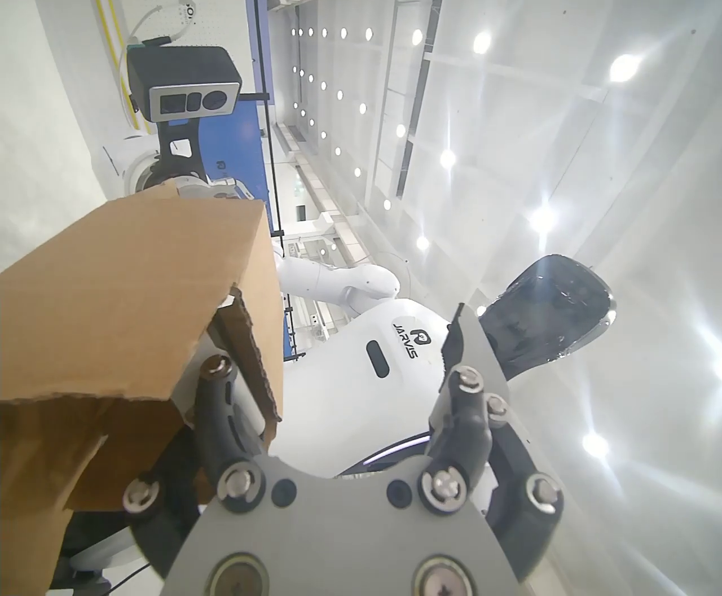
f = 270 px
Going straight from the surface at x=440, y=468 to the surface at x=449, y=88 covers 570 centimeters.
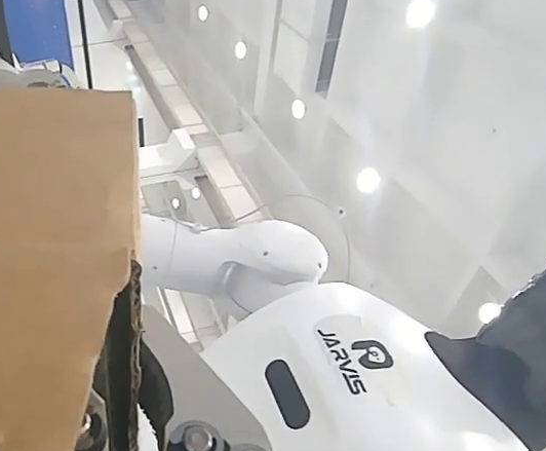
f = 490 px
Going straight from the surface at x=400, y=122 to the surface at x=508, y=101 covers 100 centimeters.
